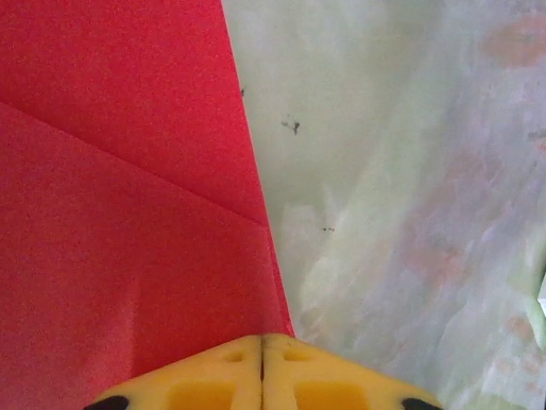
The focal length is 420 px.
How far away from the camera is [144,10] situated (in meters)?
0.07

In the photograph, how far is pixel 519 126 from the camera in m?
0.19

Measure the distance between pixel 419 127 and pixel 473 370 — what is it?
0.14m

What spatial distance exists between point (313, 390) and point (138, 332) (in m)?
0.03

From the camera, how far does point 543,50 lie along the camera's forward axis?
198 millimetres

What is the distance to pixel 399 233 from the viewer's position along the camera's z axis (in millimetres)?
133

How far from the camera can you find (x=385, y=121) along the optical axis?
0.12m

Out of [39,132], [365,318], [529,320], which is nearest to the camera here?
[39,132]

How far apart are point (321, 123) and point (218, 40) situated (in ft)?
0.11

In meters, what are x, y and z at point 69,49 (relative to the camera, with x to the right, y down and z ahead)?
(-0.030, -0.023, 0.059)

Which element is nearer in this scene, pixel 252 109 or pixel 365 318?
pixel 252 109

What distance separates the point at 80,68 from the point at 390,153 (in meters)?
0.09

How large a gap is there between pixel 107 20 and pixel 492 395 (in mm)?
264

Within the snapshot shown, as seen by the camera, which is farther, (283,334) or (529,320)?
(529,320)

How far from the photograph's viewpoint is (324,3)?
3.63 inches

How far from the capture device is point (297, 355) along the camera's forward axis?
0.08 metres

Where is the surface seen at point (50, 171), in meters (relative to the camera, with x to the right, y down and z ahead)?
(-0.033, -0.005, 0.061)

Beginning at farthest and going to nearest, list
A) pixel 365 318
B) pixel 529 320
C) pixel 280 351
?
pixel 529 320 > pixel 365 318 > pixel 280 351

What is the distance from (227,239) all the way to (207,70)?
0.03m

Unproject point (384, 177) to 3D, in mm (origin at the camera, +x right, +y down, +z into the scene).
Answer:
(32, -8, 121)

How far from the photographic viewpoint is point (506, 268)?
0.21 meters

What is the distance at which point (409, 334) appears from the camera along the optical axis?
14.9cm

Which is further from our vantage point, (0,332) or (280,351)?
(280,351)
